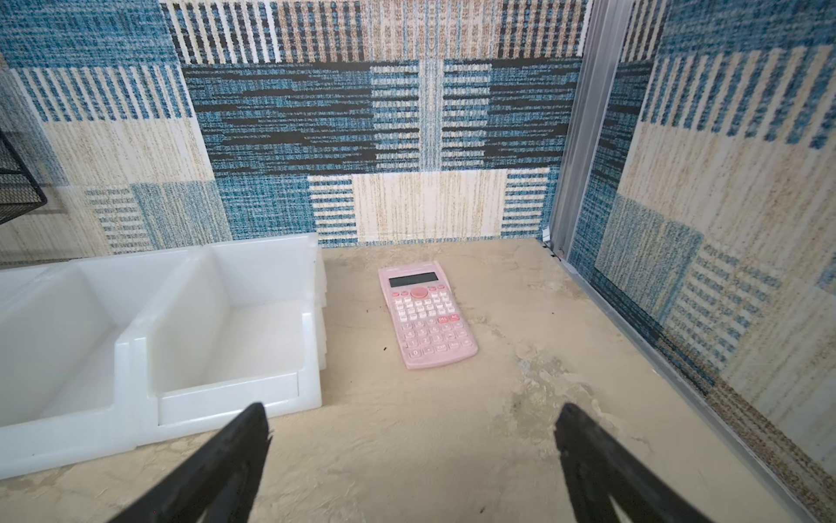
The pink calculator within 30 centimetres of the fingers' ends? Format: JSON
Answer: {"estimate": true}
